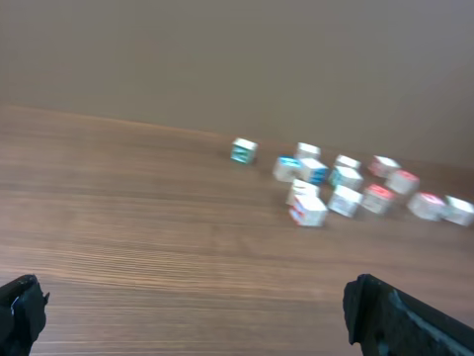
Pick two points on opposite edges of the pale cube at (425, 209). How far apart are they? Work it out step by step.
True span ~ 4.0 cm
Opposite edges: (421, 218), (432, 195)
Span in pixels = sqrt((432 - 421)**2 + (218 - 195)**2) = 25 px
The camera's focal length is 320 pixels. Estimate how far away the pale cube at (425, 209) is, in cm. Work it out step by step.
Depth = focal length * true span / span in pixels = 320 * 4.0 / 25 = 51.2 cm
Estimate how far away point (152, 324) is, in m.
0.270
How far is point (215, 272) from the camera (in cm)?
33.2
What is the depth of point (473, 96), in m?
0.626
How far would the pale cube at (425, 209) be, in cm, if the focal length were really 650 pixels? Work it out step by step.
Depth = focal length * true span / span in pixels = 650 * 4.0 / 25 = 104.0 cm
